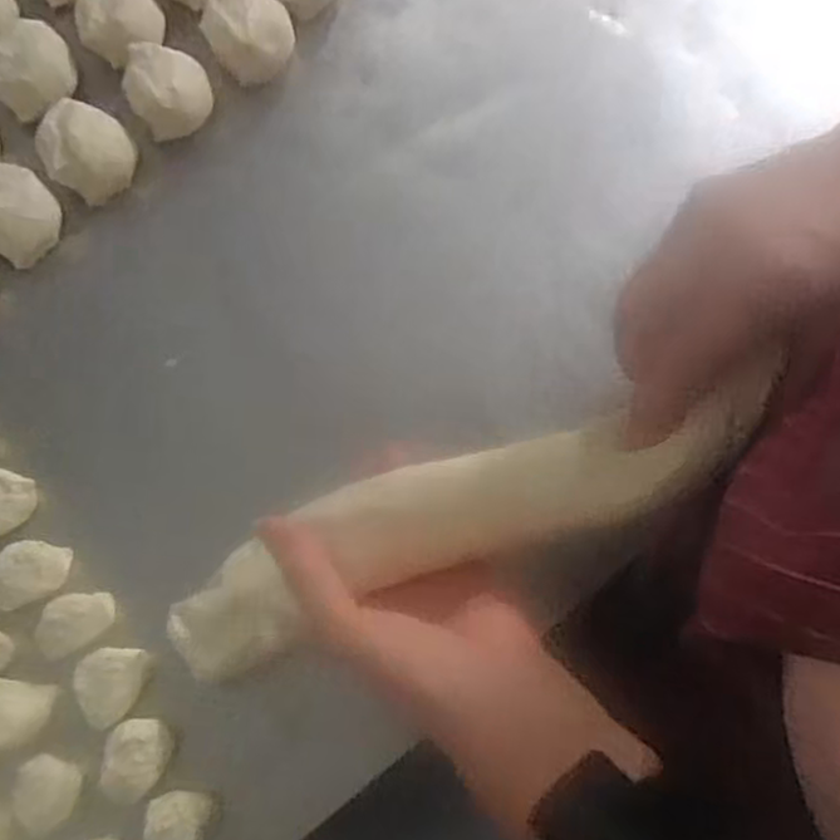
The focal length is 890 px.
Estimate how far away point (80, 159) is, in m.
0.483
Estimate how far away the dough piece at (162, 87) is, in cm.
51.0
